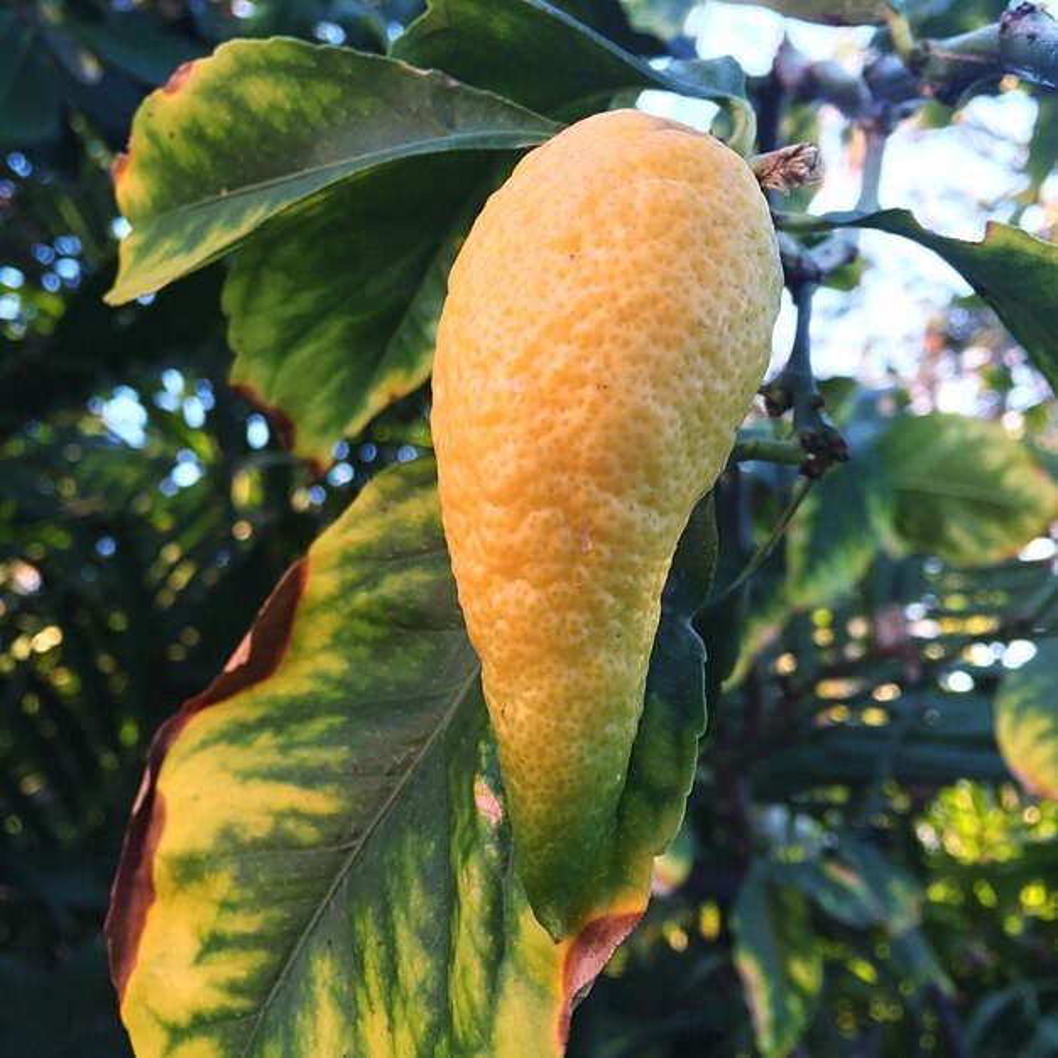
[request] does the camera sit more than 10cm from the green leaf at column 357, row 830
a: Yes
b: No
[reply] a
[request] does the camera sit more than 9cm from the lemon at column 588, row 441
a: Yes
b: No
[reply] a
[request] does the camera sit more than 37cm from the twig at column 805, row 396
a: Yes
b: No
[reply] b
